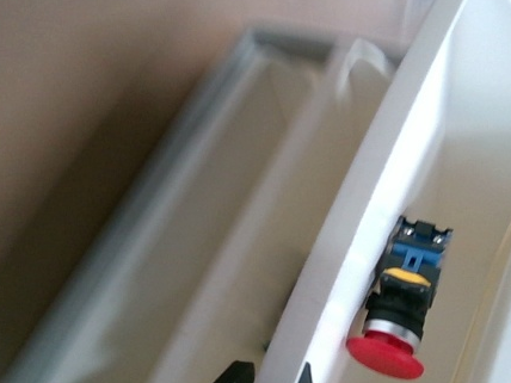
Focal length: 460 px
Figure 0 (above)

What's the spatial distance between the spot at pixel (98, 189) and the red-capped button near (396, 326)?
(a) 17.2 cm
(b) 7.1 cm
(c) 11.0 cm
(a)
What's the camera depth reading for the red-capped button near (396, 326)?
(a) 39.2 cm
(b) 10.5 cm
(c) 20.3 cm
(c)
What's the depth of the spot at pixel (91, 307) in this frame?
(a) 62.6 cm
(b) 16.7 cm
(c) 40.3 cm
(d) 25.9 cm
(d)
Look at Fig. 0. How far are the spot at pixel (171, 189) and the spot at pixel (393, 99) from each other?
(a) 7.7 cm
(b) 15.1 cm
(b)
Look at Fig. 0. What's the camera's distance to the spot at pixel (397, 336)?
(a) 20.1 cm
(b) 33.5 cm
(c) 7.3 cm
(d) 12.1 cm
(a)
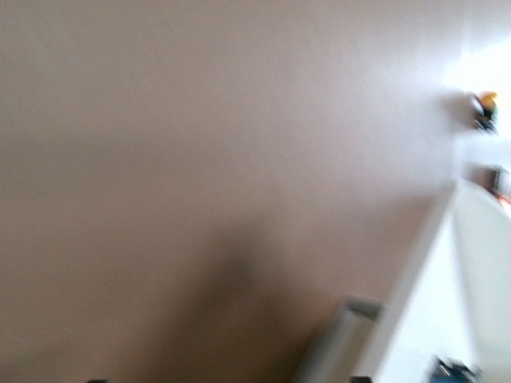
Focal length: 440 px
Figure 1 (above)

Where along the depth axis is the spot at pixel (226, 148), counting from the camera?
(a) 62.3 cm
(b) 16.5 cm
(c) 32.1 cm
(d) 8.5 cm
(c)
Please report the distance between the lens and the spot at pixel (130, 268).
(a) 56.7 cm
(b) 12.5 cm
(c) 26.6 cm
(c)
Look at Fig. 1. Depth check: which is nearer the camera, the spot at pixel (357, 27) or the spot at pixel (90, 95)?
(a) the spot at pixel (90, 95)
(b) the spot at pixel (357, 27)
(a)
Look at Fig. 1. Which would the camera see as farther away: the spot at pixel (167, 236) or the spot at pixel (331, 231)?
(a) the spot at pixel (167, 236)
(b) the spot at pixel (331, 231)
(b)
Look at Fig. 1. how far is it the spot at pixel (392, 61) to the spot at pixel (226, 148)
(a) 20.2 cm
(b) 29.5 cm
(b)
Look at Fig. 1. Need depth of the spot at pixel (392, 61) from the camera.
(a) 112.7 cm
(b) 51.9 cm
(b)
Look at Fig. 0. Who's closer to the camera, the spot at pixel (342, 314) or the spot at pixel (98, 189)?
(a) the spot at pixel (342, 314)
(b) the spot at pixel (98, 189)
(a)
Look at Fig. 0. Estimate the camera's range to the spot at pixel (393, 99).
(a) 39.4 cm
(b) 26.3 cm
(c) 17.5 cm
(c)
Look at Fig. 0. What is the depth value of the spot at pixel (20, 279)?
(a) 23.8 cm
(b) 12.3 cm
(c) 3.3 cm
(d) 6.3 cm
(a)
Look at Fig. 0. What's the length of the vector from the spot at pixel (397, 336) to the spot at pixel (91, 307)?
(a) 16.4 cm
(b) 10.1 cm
(a)
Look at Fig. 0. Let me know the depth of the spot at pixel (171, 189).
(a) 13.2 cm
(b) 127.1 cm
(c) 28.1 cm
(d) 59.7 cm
(c)
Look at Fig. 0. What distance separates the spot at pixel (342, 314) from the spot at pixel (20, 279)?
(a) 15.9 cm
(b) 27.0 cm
(a)
